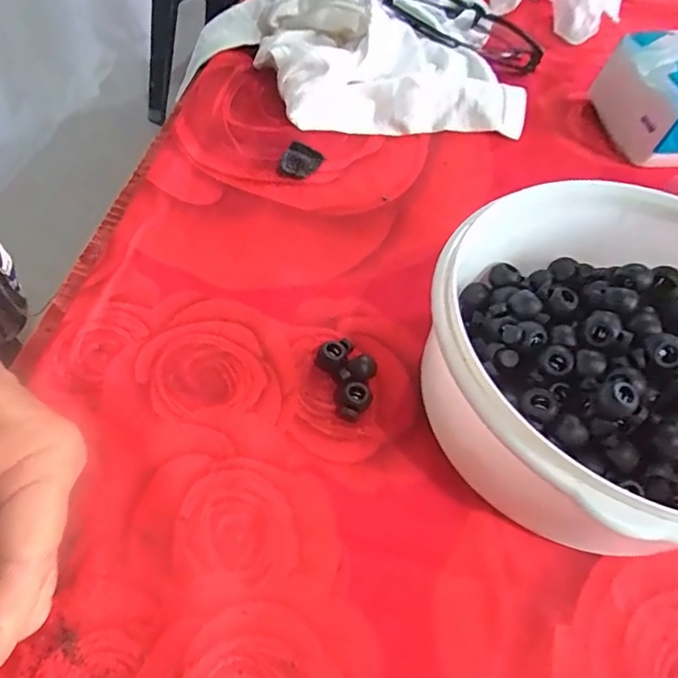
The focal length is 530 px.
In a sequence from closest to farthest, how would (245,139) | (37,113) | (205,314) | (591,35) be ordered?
1. (205,314)
2. (245,139)
3. (591,35)
4. (37,113)

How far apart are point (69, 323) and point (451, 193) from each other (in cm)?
25.6

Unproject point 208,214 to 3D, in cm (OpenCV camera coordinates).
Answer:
(-8.3, -7.7, 32.3)

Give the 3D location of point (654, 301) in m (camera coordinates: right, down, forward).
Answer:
(0.143, -0.017, 0.265)

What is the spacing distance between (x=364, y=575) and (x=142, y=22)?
2.175 m

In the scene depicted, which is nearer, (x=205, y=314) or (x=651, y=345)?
(x=651, y=345)

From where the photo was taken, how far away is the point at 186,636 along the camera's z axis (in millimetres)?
197

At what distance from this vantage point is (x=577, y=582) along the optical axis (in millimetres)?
235

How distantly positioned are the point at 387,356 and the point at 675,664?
172 mm

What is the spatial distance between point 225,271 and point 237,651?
0.190m

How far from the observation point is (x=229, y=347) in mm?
273

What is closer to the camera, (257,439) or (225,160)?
(257,439)

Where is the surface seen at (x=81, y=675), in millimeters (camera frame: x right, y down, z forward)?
(-97, 126, 186)

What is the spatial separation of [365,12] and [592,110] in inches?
7.27

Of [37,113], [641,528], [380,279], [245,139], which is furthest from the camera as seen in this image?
[37,113]

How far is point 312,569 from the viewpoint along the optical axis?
0.735 feet

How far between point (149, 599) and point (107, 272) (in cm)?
17.5

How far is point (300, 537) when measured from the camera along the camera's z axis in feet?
0.754

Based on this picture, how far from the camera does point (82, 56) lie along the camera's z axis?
1894mm

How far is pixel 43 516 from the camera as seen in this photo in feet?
0.522

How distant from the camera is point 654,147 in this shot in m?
0.379

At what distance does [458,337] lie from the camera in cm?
20.5

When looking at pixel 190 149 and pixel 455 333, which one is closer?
pixel 455 333
